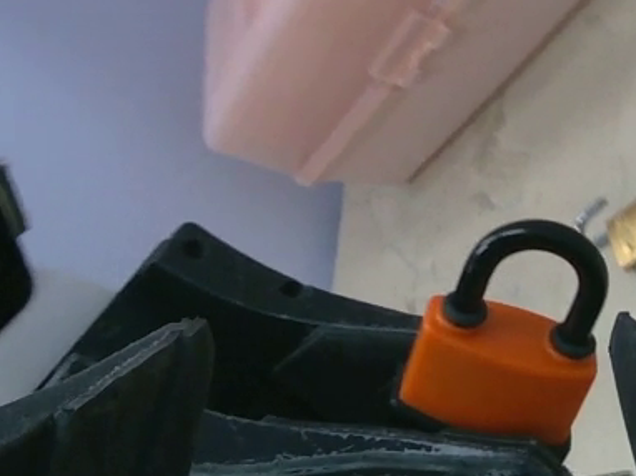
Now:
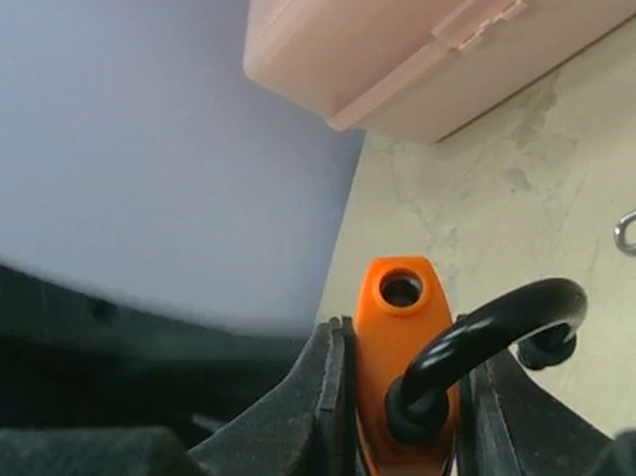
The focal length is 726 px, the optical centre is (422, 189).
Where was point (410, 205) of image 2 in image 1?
[392, 248]
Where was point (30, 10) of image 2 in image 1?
[4, 121]
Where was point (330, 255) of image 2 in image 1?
hidden
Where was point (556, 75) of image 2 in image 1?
[503, 96]
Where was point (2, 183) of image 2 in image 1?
out of view
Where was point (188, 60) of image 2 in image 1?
[162, 145]
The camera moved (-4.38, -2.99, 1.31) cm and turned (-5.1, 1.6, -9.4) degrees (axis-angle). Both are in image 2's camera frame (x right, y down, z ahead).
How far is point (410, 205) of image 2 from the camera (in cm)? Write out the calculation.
Same point in image 1: (392, 248)
Lens distortion: small
With the camera's turn undone = (392, 248) rotated by (5.1, -1.6, 9.4) degrees = (368, 176)
Shift in x = 368 - 410 = -42 px
Pixels from centre = 368 - 422 = -54 px
Depth = (focal length · move right - pixels from centre · move ahead) / shift = (726 · (-4.38) - (-54) · 1.31) / (-42) = (-3179.88 - (-70.74)) / (-42) = -3109.14 / (-42) = 74.0 cm
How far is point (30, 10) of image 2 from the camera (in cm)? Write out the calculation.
Same point in image 1: (4, 121)
Lens distortion: small
With the camera's turn undone = (4, 121) rotated by (5.1, -1.6, 9.4) degrees = (-8, -18)
Shift in x = -8 - 30 = -38 px
Pixels from centre = -8 - 422 = -430 px
Depth = (focal length · move right - pixels from centre · move ahead) / shift = (726 · (-4.38) - (-430) · 1.31) / (-38) = (-3179.88 - (-563.3)) / (-38) = -2616.58 / (-38) = 68.9 cm
